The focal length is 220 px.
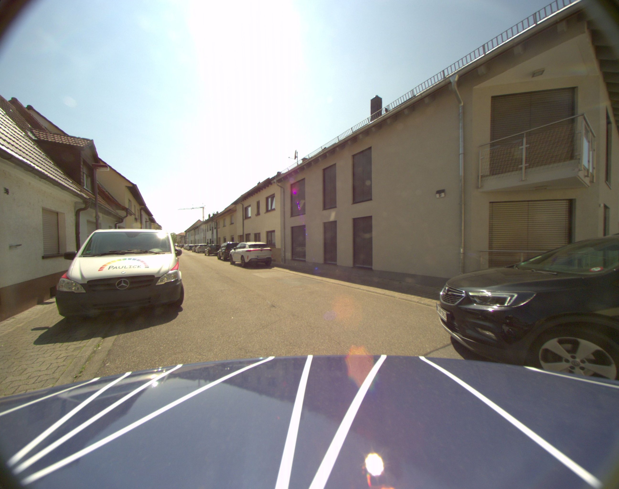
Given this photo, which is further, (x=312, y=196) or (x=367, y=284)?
(x=312, y=196)

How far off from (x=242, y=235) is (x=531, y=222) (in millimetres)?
23095

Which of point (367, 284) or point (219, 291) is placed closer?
point (219, 291)

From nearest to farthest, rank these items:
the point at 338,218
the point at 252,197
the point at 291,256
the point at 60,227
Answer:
1. the point at 60,227
2. the point at 338,218
3. the point at 291,256
4. the point at 252,197

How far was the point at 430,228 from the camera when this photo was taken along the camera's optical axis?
6881mm

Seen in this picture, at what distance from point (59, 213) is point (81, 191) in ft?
11.7

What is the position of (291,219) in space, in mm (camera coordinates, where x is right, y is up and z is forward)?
(-1265, 1813, 14569)

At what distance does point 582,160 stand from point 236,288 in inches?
371

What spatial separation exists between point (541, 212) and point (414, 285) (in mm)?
3778

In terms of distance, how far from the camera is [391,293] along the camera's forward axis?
6958 mm

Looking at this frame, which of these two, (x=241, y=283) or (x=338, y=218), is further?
(x=338, y=218)

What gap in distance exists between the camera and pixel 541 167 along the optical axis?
5.77m

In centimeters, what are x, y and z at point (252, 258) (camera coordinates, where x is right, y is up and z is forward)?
(-350, -70, 1303)

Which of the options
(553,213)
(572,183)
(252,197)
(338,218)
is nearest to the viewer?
(572,183)

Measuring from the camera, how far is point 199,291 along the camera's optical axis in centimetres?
727

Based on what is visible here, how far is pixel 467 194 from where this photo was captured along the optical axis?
6042 mm

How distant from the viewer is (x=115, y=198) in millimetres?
16278

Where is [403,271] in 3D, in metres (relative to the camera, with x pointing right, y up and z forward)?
(3.32, -0.86, 7.76)

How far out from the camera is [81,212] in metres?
7.75

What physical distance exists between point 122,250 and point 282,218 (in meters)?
10.7

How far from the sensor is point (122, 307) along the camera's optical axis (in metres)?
3.92

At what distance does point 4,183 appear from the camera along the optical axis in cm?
446

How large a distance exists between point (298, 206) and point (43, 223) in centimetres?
1053
